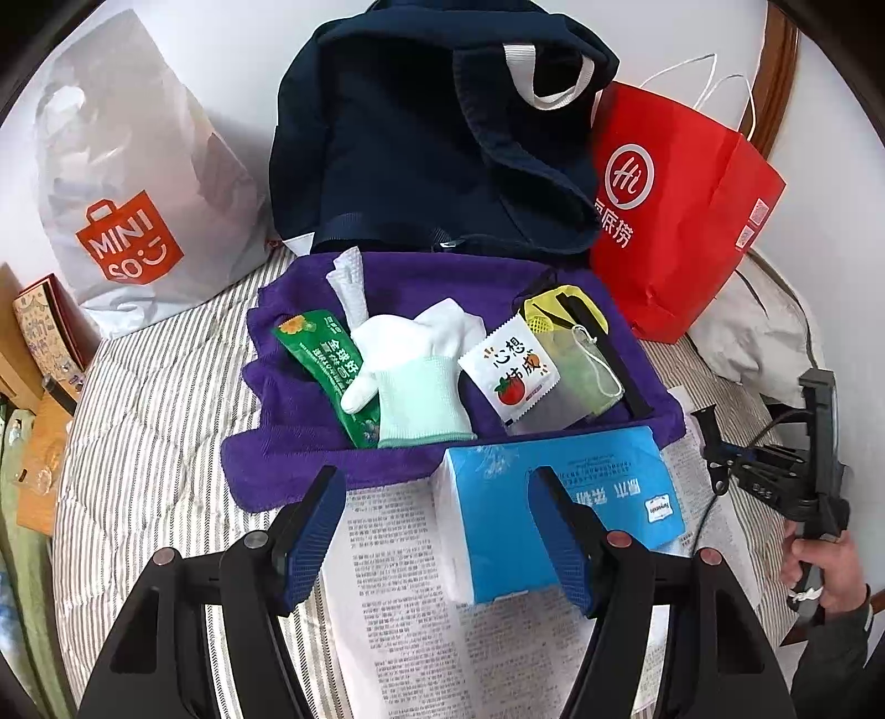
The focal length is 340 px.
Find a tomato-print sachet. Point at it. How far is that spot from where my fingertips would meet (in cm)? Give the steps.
Where the fingertips would meet: at (437, 472), depth ≈ 13.1 cm
Tomato-print sachet: at (511, 370), depth ≈ 24.8 cm
Ahead = object depth - fingertip depth = 24.8 - 13.1 = 11.7 cm
Right of the fingertips ≈ 5.5 cm
Down from the fingertips ≈ -4.4 cm
Straight-line distance = sqrt(ahead^2 + right^2 + down^2) = sqrt(11.7^2 + 5.5^2 + (-4.4)^2) = 13.7 cm
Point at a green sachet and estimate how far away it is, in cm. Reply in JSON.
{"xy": [327, 354], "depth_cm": 24.2}
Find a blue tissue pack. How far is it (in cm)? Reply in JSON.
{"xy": [505, 521], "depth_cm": 16.0}
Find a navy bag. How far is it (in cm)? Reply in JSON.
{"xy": [415, 155], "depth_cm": 31.1}
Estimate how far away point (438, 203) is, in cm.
34.2
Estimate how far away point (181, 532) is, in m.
0.17
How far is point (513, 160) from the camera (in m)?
0.27
